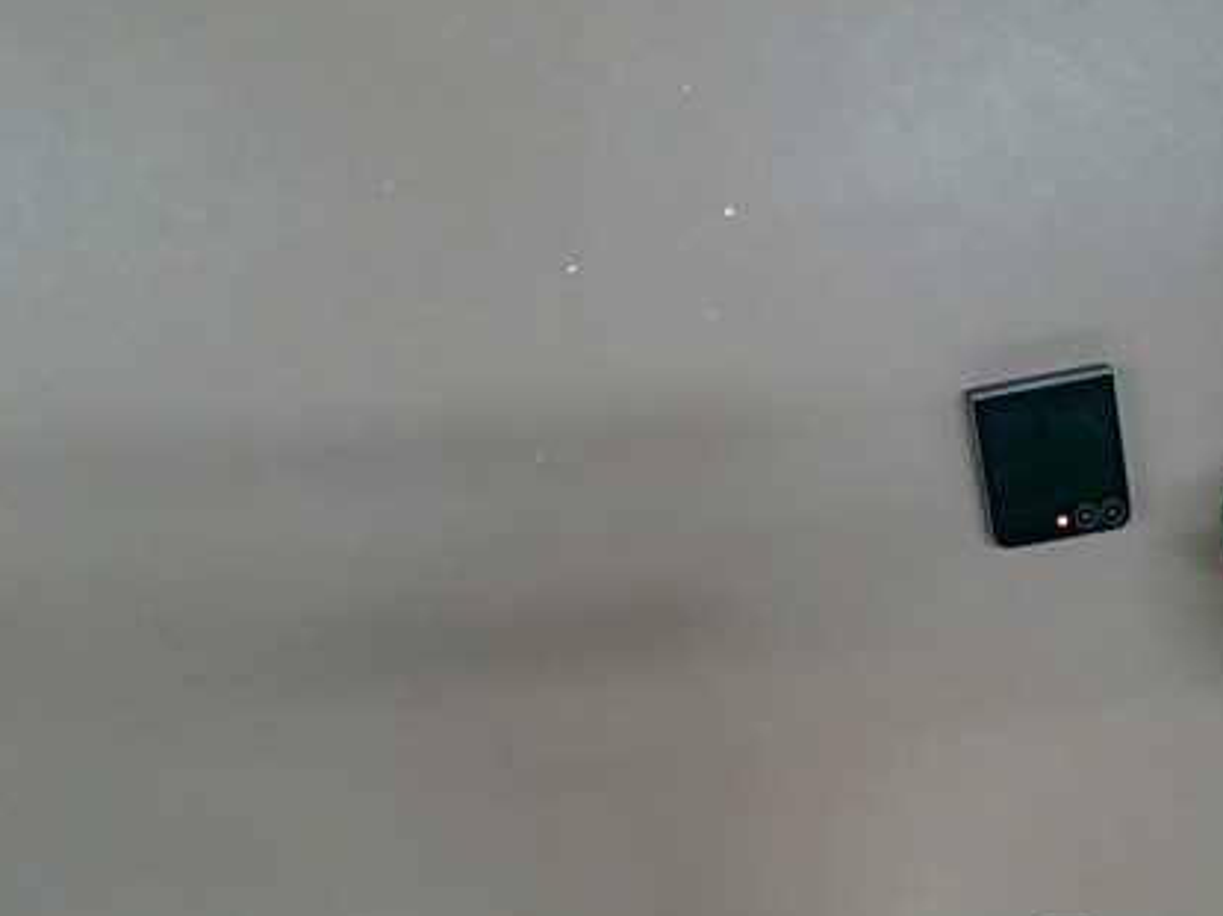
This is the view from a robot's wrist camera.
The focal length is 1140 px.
The estimated width of the small black glossy phone at 1050,452 is 71 millimeters.
From where the picture was taken, the small black glossy phone at 1050,452 is about 575 millimeters away.
